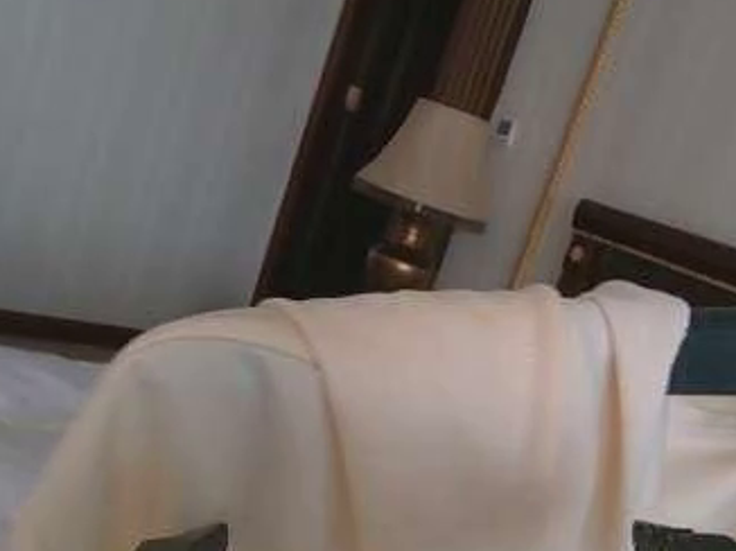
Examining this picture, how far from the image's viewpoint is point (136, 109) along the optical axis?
3.567 meters

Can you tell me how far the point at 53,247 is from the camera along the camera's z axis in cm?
355.0

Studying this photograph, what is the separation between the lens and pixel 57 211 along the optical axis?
3521mm

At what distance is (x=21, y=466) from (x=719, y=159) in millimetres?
1771

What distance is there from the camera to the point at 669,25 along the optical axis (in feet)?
7.962

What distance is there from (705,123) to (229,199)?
217.3 centimetres

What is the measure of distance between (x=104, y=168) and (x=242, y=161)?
585mm

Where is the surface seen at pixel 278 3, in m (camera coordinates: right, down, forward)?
(-0.364, -1.113, 3.744)

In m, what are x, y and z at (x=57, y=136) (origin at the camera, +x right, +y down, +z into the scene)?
(-1.177, -0.523, 3.441)

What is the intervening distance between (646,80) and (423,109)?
646 millimetres

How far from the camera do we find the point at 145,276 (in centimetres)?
378.4

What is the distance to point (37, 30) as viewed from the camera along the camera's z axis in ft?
10.828

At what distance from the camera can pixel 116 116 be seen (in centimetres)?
353.4

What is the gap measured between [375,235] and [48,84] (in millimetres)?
1390

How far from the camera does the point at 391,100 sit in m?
3.852

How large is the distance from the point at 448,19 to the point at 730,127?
1758 mm

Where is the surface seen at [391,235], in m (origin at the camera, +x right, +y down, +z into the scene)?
(0.075, -0.120, 2.796)

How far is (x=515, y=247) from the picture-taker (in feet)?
8.966
